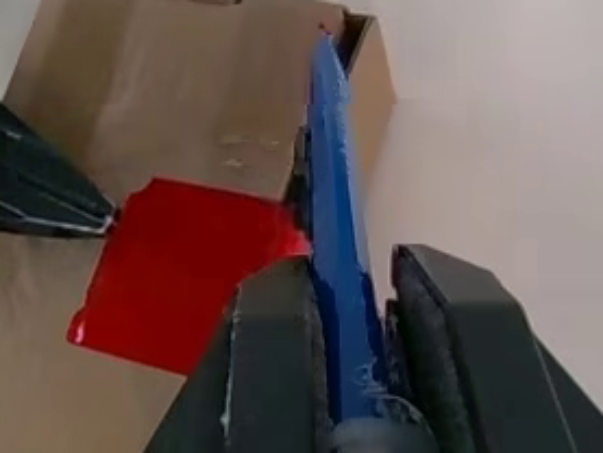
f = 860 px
Q1. distance camera the spot at pixel [543, 375]
A1. 7.0 centimetres.

Q2. distance the spot at pixel [360, 288] and the spot at pixel [595, 412]
A2. 2.5 centimetres.

Q3. The spot at pixel [85, 190] from the spot at pixel [436, 421], distance?
A3. 13.7 centimetres.

Q4. Is the spot at pixel [436, 421] or the spot at pixel [112, 168] the nearer one?
A4. The spot at pixel [436, 421].

Q5. How far into the scene is the spot at pixel [360, 288], counting from the camera?
A5. 8.4 centimetres.

Q6. Which of these two is further from the camera: the spot at pixel [181, 245], the spot at pixel [595, 412]?
A6. The spot at pixel [181, 245].

Q7. Estimate depth: the spot at pixel [85, 190].
A7. 19.3 centimetres.

